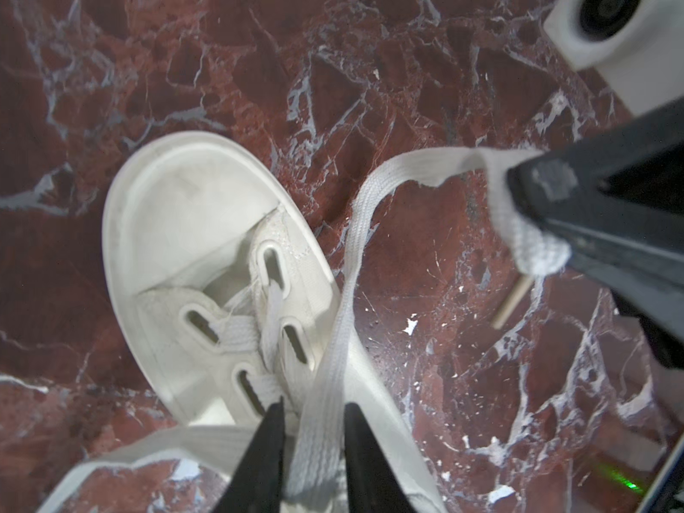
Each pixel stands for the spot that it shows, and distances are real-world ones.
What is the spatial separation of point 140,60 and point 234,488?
0.607 ft

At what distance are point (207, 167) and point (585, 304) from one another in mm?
344

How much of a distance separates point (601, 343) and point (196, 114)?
15.46 inches

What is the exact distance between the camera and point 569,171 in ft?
0.234

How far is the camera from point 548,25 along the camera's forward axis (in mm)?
134

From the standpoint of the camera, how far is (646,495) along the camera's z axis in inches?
13.07

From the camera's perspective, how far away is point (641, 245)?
0.067 metres

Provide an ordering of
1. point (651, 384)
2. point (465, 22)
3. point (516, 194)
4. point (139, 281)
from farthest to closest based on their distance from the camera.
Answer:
point (651, 384) → point (465, 22) → point (139, 281) → point (516, 194)

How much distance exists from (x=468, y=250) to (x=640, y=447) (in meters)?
0.296

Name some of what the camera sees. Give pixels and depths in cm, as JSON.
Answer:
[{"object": "toe cap", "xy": [181, 195], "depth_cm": 10.6}, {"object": "eyelets", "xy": [272, 266], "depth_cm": 11.9}]

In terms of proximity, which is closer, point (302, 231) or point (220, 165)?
point (220, 165)

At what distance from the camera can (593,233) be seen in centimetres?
6.8

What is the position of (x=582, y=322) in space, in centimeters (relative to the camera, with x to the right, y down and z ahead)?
(22.2, 5.8, 29.3)

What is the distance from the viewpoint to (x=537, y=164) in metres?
0.072

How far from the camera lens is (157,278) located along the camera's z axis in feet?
0.347

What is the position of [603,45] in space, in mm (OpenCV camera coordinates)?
(101, -77, 123)

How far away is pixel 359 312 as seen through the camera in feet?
0.640

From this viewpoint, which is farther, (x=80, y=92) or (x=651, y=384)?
(x=651, y=384)
